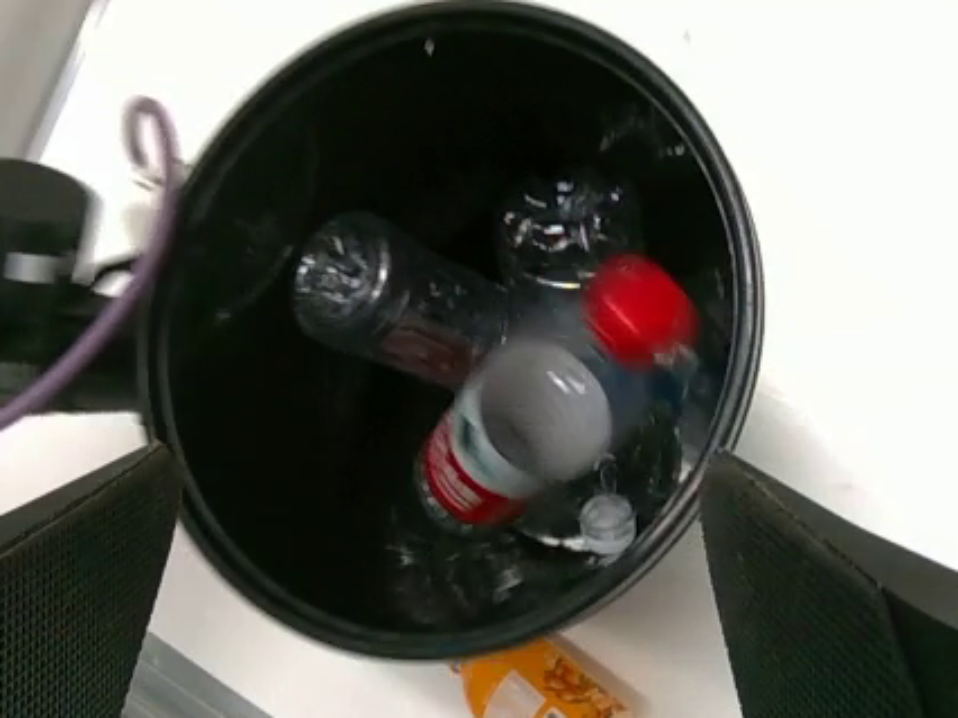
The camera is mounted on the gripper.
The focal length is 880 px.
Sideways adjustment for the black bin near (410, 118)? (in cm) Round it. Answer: 2 cm to the left
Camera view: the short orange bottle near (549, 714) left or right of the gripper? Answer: Right
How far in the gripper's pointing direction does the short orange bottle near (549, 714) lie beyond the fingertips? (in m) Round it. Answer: 0.07 m
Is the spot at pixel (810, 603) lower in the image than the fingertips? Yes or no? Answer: Yes
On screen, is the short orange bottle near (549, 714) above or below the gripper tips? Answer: Below
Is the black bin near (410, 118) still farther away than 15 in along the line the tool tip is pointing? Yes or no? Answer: No
